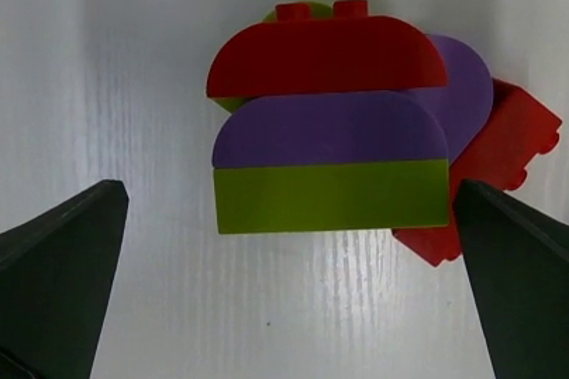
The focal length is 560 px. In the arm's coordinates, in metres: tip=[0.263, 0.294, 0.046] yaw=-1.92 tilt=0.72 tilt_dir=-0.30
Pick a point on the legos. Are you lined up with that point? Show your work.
Legos: at (331, 154)
Spot straight below the gripper: (288, 198)
Offset right in the picture ≈ 0.011 m
Offset up in the picture ≈ 0.013 m
Picture right, in the arm's axes = (cos(yaw), sin(yaw)) = (cos(-1.92), sin(-1.92)) = (-0.342, -0.940)
Picture up, in the arm's axes = (-sin(yaw), cos(yaw)) = (0.940, -0.342)
Move = offset right × picture right + offset up × picture up = 0.011 × (-0.342, -0.940) + 0.013 × (0.940, -0.342) = (0.008, -0.015) m
New position = tip + move = (0.263, 0.294) + (0.008, -0.015) = (0.271, 0.279) m
Length of the move = √(0.008² + (-0.015)²) = 0.017 m
Lined up (within 0.02 m)? 0.017 < 0.02, so yes
